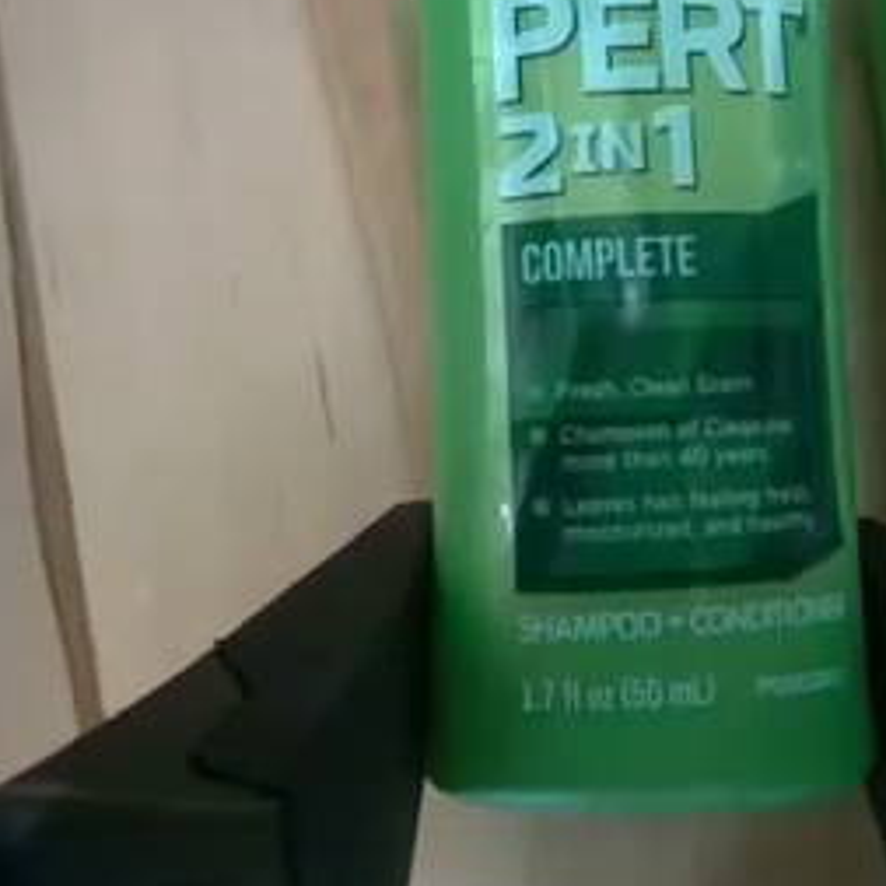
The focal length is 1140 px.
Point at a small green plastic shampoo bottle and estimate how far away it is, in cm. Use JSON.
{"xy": [649, 646], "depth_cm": 8.4}
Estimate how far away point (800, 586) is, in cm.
8.6
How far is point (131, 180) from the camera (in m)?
0.117
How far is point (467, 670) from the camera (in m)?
0.087
